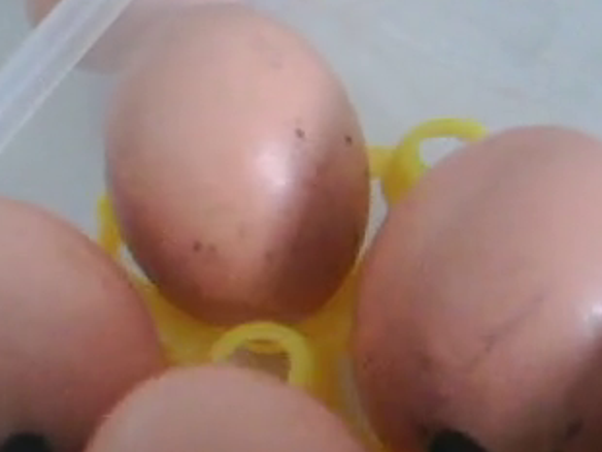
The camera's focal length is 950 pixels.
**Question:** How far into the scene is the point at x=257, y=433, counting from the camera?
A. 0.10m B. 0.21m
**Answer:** A

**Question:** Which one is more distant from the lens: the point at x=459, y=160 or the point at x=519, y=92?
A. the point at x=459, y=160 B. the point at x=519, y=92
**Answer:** B

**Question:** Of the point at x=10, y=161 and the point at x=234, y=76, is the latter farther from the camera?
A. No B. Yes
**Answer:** A

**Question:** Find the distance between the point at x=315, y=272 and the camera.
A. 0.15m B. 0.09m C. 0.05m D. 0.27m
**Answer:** A

